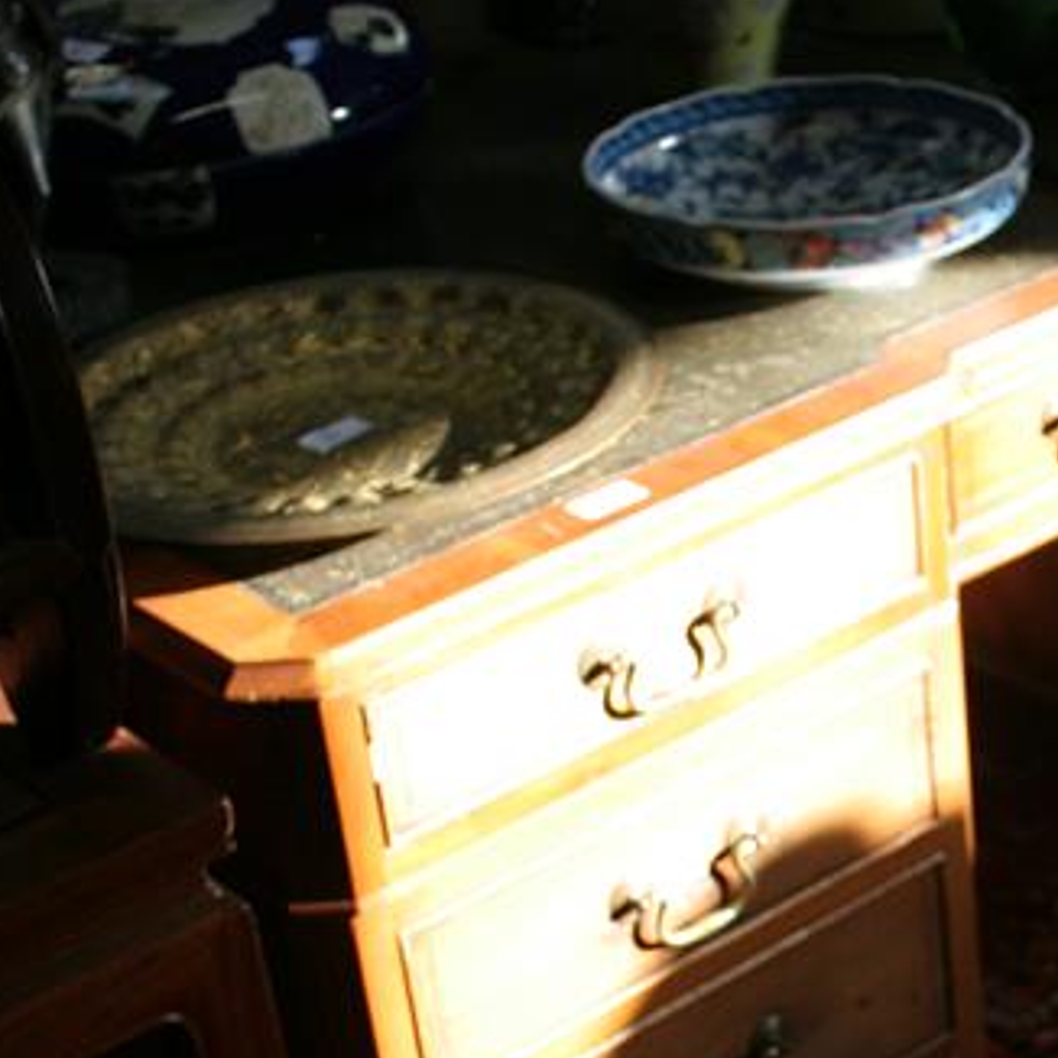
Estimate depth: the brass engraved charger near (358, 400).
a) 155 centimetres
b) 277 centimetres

b) 277 centimetres

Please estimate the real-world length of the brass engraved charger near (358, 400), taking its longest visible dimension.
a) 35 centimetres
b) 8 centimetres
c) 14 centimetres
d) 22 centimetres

a) 35 centimetres

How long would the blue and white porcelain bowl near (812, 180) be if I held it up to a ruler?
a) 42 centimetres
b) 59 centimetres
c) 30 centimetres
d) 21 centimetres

c) 30 centimetres

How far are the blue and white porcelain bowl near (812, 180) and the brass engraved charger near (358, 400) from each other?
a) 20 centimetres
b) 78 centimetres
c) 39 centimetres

c) 39 centimetres

